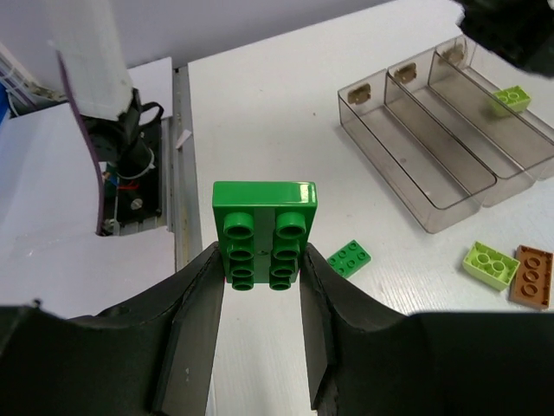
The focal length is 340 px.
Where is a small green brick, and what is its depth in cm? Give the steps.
Pixel: (487, 264)
Edge pixels: (482, 281), (496, 251)
Size in the image = sqrt((496 - 482)^2 + (281 - 251)^2) = 33 px
Physical size ≈ 3.7 cm
Distance = focal length * physical size / size in the image = 340 * 3.7 / 33 = 38.1 cm
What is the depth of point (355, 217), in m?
0.447
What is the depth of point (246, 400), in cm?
36.0
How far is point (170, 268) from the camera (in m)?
0.459
